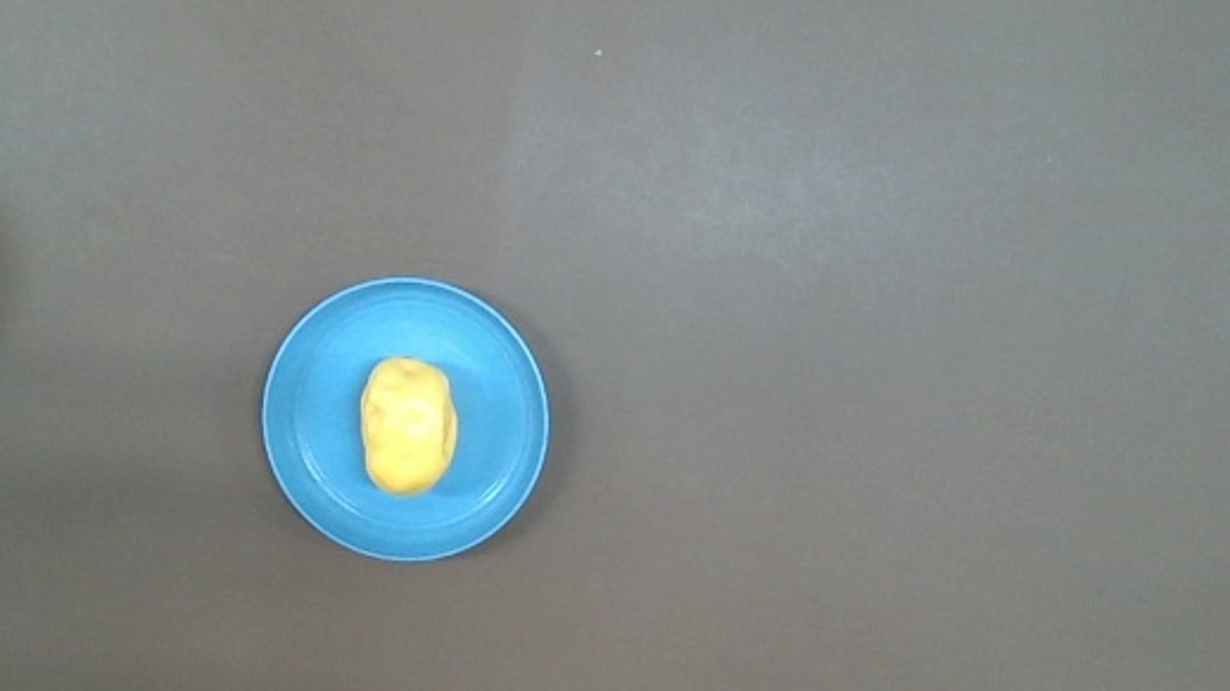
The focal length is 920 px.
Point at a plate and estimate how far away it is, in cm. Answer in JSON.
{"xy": [438, 324], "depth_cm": 63.9}
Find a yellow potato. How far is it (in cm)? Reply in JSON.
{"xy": [404, 402], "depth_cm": 60.2}
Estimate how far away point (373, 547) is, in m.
0.65
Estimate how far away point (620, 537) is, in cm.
66.4
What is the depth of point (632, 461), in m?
0.66
